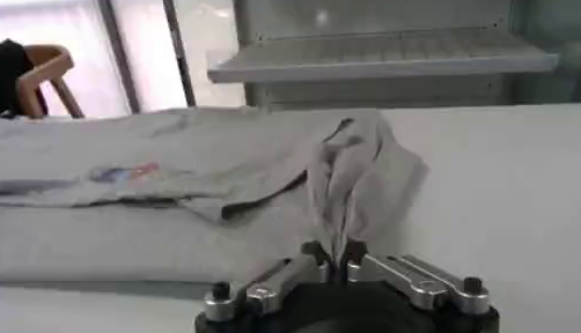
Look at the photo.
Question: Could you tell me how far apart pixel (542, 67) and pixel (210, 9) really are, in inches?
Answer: 44.0

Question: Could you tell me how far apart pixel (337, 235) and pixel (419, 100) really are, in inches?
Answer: 46.9

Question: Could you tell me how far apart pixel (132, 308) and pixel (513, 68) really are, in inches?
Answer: 38.6

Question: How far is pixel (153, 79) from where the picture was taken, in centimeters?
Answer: 182.1

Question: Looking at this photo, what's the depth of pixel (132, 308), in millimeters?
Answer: 228

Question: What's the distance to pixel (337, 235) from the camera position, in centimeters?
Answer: 23.2

